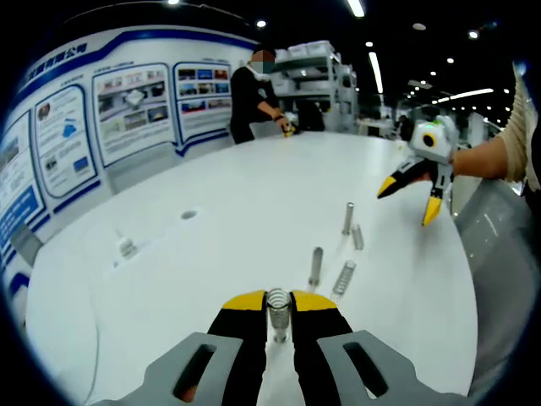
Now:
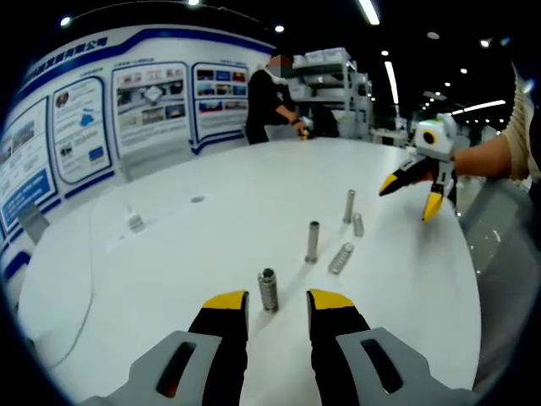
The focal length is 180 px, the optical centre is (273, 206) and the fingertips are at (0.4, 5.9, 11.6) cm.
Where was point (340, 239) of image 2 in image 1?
[341, 256]
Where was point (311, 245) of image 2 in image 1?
[314, 269]
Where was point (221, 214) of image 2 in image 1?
[215, 232]
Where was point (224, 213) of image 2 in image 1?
[218, 231]
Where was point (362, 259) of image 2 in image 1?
[364, 274]
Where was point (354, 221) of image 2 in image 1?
[353, 232]
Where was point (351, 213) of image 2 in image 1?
[350, 226]
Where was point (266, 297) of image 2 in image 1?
[276, 324]
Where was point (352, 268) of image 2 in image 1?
[355, 285]
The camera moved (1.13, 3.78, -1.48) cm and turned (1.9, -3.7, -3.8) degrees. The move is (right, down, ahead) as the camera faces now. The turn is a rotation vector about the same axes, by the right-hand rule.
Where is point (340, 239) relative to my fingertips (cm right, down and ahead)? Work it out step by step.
Match in image 1: (341, 256)
Lens distortion: small
With the camera's turn undone = (341, 256) rotated by (-1.9, 3.7, 3.8) degrees = (352, 269)
Disparity in y = 269 − 239 = 30 px
Pixels from centre = 269 − 206 = 63 px
Depth = (focal length × move down − pixels from centre × move ahead) / disparity = (180 × 3.78 − 63 × (-1.48)) / 30 = (680.4 − (-93.24)) / 30 = 773.64 / 30 = 25.8 cm
Right of the camera ≈ 10.2 cm
Down from the camera ≈ 5.0 cm
From the fingertips = (right, down, depth) − fingertips = (10.2, 5.0, 25.8) − (0.4, 5.9, 11.6) = (9.8, -0.9, 14.2) cm
Between the fingers? no
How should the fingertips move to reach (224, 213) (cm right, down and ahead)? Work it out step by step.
Match in image 1: (218, 231)
Lens distortion: small
With the camera's turn undone = (218, 231) rotated by (-1.9, 3.7, 3.8) degrees = (229, 233)
Disparity in y = 233 − 213 = 20 px
Pixels from centre = 233 − 206 = 27 px
Depth = (focal length × move down − pixels from centre × move ahead) / disparity = (180 × 3.78 − 27 × (-1.48)) / 20 = (680.4 − (-39.96)) / 20 = 720.36 / 20 = 36.0 cm
Right of the camera ≈ -10.1 cm
Down from the camera ≈ 1.4 cm
From the fingertips = (right, down, depth) − fingertips = (-10.1, 1.4, 36.0) − (0.4, 5.9, 11.6) = (-10.5, -4.5, 24.4) cm
Between the fingers? no
